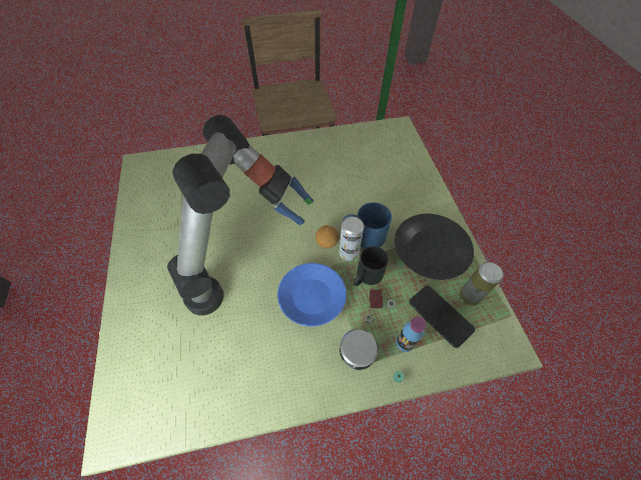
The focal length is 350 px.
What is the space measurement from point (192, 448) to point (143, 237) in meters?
0.554

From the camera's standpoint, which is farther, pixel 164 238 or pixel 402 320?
pixel 164 238

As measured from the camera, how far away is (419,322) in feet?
2.308

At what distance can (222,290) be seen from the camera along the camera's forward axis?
87.4cm

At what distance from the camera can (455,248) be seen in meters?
0.948

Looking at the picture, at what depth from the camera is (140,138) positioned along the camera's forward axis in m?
2.552

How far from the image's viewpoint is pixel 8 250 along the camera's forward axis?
2.032 meters

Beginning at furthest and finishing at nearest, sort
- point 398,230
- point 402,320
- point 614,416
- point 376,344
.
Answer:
point 614,416
point 398,230
point 402,320
point 376,344

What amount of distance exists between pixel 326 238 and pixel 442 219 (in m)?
0.341

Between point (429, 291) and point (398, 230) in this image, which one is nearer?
point (429, 291)

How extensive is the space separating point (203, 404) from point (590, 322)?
1972 mm

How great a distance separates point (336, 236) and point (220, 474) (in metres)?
1.210

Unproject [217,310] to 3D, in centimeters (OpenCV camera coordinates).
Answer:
(-25.1, 17.2, 85.4)

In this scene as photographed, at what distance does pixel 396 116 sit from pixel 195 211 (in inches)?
96.11

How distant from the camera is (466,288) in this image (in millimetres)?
835

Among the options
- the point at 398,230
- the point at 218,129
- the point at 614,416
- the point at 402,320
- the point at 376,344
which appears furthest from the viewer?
the point at 614,416

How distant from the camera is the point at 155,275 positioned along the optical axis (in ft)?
2.967

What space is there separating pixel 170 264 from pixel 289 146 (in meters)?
0.597

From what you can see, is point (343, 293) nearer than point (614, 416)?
Yes

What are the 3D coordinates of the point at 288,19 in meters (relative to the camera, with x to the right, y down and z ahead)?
(-0.167, -1.170, 1.852)

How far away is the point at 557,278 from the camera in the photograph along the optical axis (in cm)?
195.4

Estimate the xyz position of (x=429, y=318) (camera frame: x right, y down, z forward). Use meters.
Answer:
(0.260, 0.188, 0.837)

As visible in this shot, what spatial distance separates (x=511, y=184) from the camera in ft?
7.649
